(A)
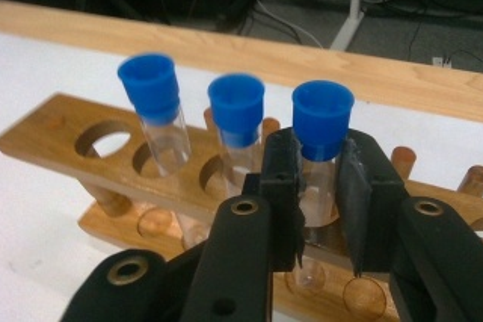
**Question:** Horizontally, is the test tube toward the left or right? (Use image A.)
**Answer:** Right.

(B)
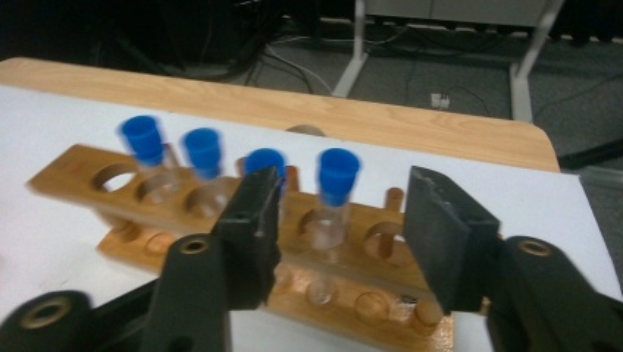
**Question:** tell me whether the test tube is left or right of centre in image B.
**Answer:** Left.

